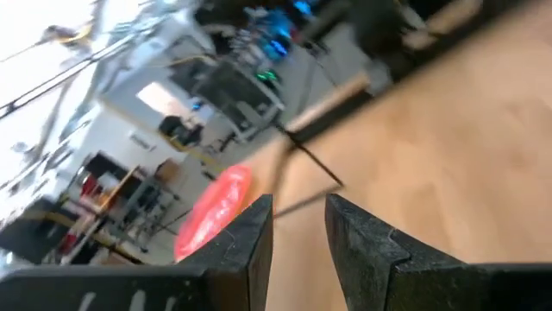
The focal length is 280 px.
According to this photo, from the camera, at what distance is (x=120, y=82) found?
15.938ft

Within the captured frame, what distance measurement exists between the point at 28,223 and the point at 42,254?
27.9cm

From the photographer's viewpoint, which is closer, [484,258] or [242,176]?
[484,258]

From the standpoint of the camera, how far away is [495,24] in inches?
18.86

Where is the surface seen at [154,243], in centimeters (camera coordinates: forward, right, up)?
(413.1, -183.3, -126.6)

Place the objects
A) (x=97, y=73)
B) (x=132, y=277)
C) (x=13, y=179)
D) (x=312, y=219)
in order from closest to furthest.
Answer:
(x=132, y=277)
(x=312, y=219)
(x=13, y=179)
(x=97, y=73)

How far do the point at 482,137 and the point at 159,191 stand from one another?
4915 mm

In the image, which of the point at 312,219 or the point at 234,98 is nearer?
the point at 312,219

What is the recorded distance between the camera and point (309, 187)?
0.588 metres

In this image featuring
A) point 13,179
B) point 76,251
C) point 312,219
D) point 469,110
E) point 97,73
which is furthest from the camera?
point 97,73

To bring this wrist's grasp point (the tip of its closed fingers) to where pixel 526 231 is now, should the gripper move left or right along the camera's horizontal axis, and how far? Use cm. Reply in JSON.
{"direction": "right", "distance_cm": 22.3}

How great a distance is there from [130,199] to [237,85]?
283.0cm

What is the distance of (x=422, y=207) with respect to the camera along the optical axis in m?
0.358

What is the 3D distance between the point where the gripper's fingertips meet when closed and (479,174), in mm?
317

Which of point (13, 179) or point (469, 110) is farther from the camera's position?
point (13, 179)

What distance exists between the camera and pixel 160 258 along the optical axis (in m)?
3.543

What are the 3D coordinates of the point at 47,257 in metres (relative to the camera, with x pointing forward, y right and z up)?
(2.151, -1.800, -0.777)

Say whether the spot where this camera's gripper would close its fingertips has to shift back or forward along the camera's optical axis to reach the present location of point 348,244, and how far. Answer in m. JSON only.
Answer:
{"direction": "back", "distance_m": 0.028}

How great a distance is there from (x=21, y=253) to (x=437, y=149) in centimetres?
279.9

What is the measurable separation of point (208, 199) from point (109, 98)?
5.281 metres

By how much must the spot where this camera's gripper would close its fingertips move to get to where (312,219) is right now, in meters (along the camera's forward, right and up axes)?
(0.400, 0.053, -0.094)

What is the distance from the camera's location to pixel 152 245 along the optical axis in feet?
13.639

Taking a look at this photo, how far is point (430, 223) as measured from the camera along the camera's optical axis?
0.335 m

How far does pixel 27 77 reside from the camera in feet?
11.608

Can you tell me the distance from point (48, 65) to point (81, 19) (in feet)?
2.655

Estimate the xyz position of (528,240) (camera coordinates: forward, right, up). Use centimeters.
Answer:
(25.3, 22.9, -7.6)

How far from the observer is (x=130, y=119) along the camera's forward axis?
4929 mm
